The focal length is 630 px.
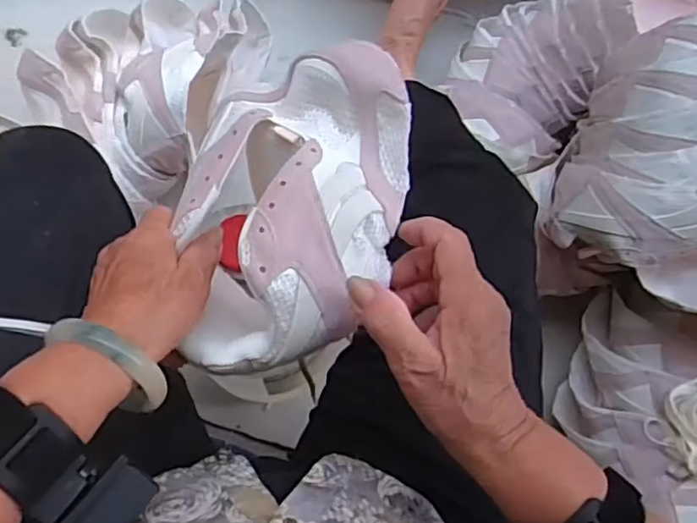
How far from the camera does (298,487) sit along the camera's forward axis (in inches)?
13.42

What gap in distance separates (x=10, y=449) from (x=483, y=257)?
0.351 m

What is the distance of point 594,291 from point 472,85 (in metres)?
0.290

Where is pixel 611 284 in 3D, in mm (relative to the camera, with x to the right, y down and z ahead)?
(312, 28, 750)

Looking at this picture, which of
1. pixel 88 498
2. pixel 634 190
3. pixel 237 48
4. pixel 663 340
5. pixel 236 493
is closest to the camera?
pixel 88 498

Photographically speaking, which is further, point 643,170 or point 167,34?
point 167,34

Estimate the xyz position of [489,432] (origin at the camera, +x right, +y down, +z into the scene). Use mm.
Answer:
(70, 85, 314)

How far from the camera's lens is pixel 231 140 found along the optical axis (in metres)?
0.384

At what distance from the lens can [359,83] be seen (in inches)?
15.26

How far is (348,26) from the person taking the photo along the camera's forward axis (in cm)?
86.9

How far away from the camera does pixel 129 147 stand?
66.1 centimetres

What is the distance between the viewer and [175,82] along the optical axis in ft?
2.092

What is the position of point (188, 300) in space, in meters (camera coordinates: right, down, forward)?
(-0.088, 0.021, 0.345)

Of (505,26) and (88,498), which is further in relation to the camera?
(505,26)

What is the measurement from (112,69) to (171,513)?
49.6 cm

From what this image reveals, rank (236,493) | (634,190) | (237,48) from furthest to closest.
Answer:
(237,48)
(634,190)
(236,493)

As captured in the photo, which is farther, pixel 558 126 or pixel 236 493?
pixel 558 126

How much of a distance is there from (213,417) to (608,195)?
1.664 feet

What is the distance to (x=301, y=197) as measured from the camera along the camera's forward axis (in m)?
0.349

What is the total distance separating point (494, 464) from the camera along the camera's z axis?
0.311m

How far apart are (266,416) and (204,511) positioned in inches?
16.65

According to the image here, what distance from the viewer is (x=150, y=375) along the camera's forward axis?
0.321 m

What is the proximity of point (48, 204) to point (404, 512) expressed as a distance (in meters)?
0.299
